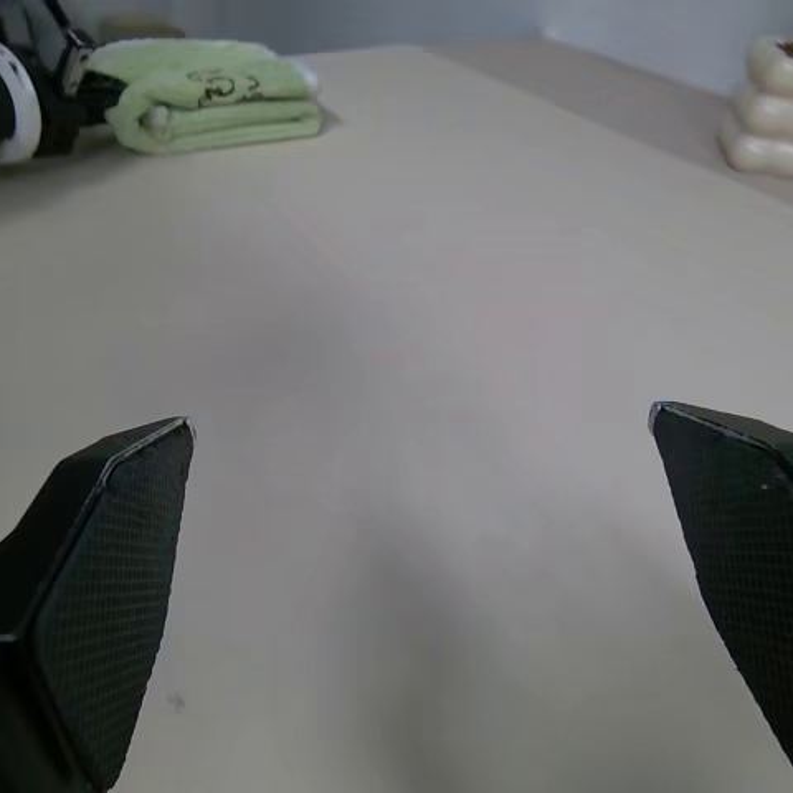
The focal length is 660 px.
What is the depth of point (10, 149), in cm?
38.9
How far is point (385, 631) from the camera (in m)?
0.185
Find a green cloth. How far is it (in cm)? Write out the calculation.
Location: (195, 94)
Endpoints: (121, 96), (313, 96)
Span in the image = 313 − 121 = 192 px
Actual span ≈ 14.0 cm
Depth = focal length × actual span / span in the image = 660 × 14.0 / 192 = 48.1 cm
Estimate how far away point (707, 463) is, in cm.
8.5
